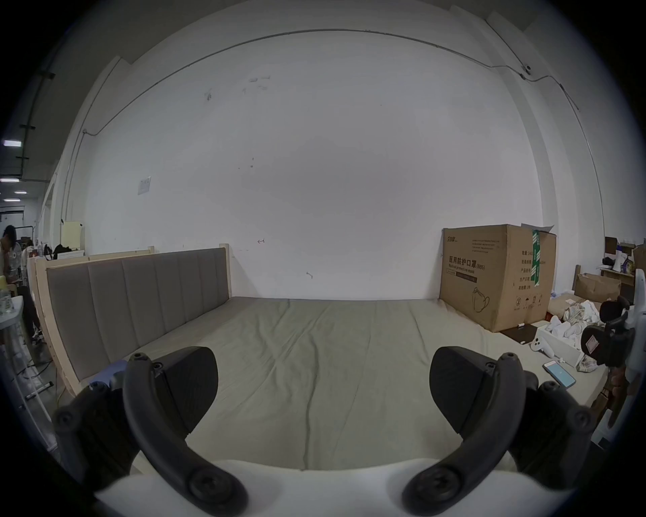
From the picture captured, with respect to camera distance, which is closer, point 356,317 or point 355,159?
point 356,317

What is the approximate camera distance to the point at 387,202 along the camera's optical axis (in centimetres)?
119.2

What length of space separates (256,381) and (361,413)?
297 mm

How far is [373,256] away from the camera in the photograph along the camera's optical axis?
123.2 centimetres

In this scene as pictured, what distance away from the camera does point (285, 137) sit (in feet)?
3.90

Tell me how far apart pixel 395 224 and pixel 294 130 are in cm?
98.9

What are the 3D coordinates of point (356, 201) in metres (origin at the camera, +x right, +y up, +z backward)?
(0.217, 0.381, -1.206)

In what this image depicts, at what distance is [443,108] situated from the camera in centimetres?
106.2

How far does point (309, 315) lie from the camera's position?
97.5 cm

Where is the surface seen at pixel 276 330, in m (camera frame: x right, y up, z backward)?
(-0.205, -0.313, -0.790)

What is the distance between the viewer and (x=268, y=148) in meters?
1.20

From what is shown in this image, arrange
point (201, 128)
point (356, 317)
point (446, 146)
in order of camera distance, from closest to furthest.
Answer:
point (356, 317)
point (446, 146)
point (201, 128)

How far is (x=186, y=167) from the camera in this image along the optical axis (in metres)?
1.24

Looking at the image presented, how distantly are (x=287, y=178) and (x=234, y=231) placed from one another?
0.53 metres

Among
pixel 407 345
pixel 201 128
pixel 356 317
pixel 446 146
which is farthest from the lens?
pixel 201 128

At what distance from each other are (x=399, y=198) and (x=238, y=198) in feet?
3.70

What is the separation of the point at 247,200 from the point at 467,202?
5.330 ft

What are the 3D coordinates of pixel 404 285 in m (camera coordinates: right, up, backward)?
(0.559, -0.181, -1.234)

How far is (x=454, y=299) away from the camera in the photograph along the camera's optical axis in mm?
1005

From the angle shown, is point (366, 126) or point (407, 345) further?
point (366, 126)

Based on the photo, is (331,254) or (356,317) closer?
(356,317)

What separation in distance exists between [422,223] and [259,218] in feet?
3.68

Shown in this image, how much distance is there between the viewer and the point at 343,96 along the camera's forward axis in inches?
44.47
